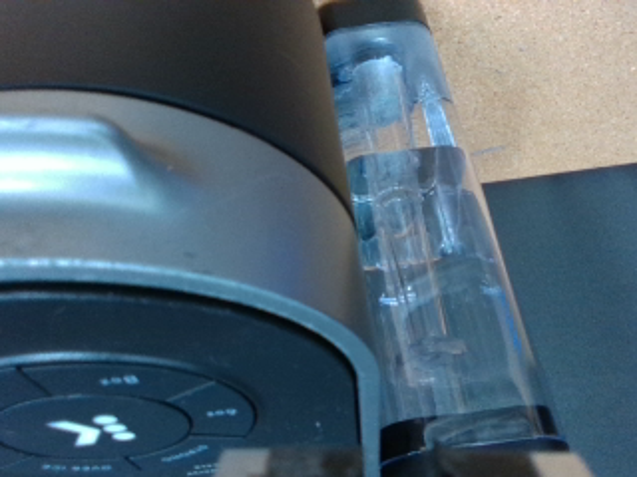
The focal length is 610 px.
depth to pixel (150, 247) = 8.6cm
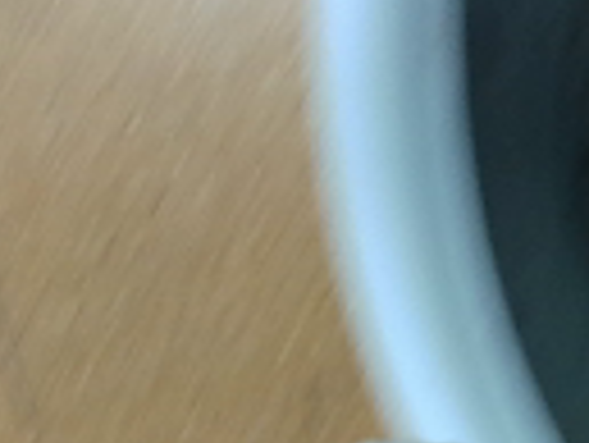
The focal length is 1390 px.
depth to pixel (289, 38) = 35.6cm
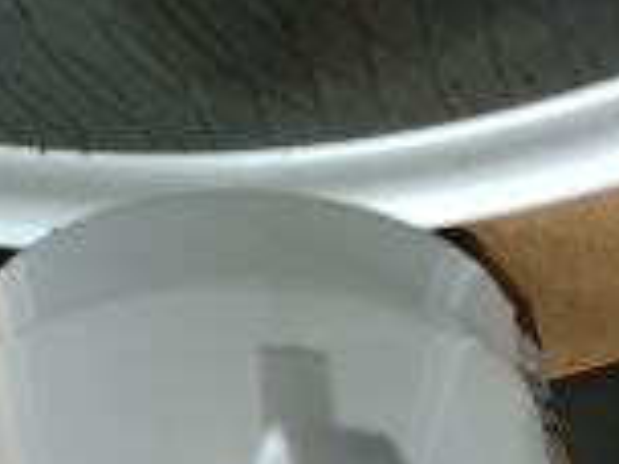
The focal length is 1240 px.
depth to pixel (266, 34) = 18.8cm
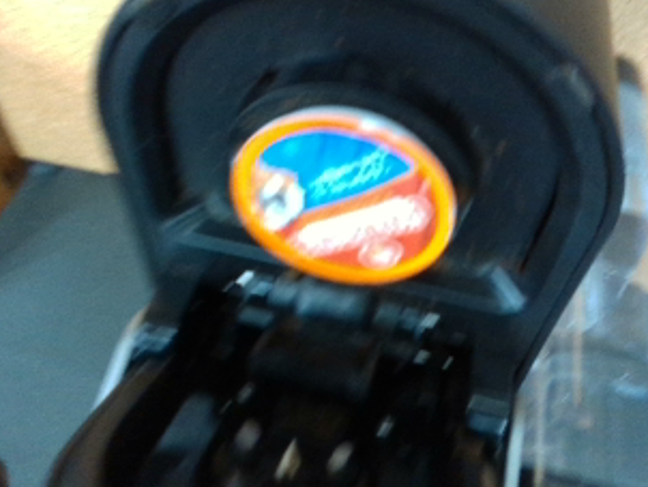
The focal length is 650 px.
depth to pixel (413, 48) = 12.8cm
